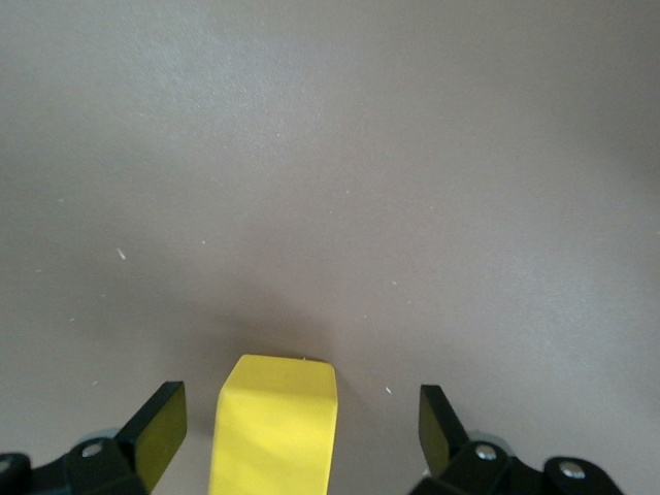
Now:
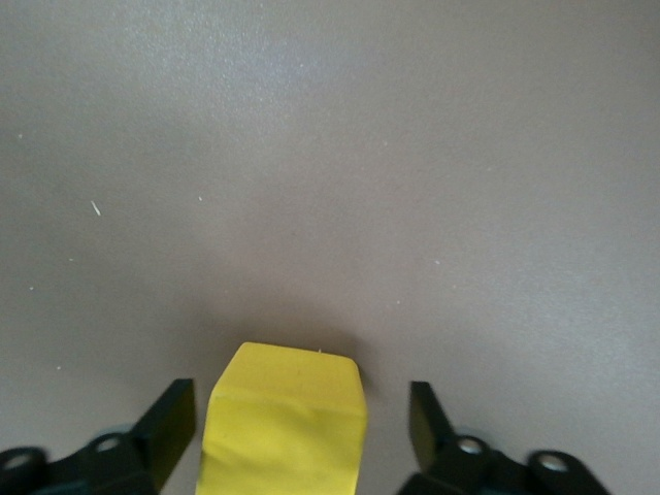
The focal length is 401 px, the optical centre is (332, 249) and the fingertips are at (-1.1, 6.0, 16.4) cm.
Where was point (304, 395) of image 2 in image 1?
[289, 392]
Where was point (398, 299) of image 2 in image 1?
[365, 314]
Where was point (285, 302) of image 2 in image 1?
[274, 321]
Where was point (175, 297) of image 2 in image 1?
[187, 321]
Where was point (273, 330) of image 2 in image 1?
[266, 344]
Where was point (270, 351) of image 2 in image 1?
[264, 360]
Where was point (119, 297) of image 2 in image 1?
[142, 323]
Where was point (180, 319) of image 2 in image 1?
[191, 338]
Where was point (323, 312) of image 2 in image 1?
[305, 327]
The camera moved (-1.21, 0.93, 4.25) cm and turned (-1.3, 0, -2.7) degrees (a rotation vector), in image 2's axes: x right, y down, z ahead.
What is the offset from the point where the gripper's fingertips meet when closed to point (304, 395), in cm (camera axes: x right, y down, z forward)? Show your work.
Match in image 1: (289, 392)
Lens distortion: small
Corrected for the turn = (289, 392) rotated by (1.3, 0, 2.7) degrees = (283, 380)
Disparity in x = 283 - 304 = -21 px
Pixels from centre = 283 - 332 = -49 px
Depth = (focal length × move right - pixels from centre × move ahead) / disparity = (401 × (-1.21) - (-49) × 4.25) / (-21) = (-485.21 - (-208.25)) / (-21) = -276.96 / (-21) = 13.2 cm
Right of the camera = (x - centre x) × depth / focal length = (304 - 332) × 13.2 / 401 = -0.9 cm
Down from the camera = (y - centre y) × depth / focal length = (395 - 249) × 13.2 / 401 = 4.8 cm
Offset = (right, down, depth) - fingertips = (-0.9, 4.8, 13.2) - (-1.1, 6.0, 16.4) = (0.2, -1.2, -3.2) cm
If I closed now, would that point be between the fingertips? maybe
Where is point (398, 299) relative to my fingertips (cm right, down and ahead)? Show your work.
Match in image 1: (365, 314)
Lens distortion: small
Corrected for the turn = (365, 314) rotated by (1.3, 0, 2.7) degrees = (362, 306)
Disparity in x = 362 - 398 = -36 px
Pixels from centre = 362 - 332 = 30 px
Depth = (focal length × move right - pixels from centre × move ahead) / disparity = (401 × (-1.21) - 30 × 4.25) / (-36) = (-485.21 - 127.5) / (-36) = -612.71 / (-36) = 17.0 cm
Right of the camera = (x - centre x) × depth / focal length = (398 - 332) × 17.0 / 401 = 2.8 cm
Down from the camera = (y - centre y) × depth / focal length = (299 - 249) × 17.0 / 401 = 2.1 cm
Offset = (right, down, depth) - fingertips = (2.8, 2.1, 17.0) - (-1.1, 6.0, 16.4) = (3.9, -3.9, 0.6) cm
If I closed now, would that point be between the fingertips? no
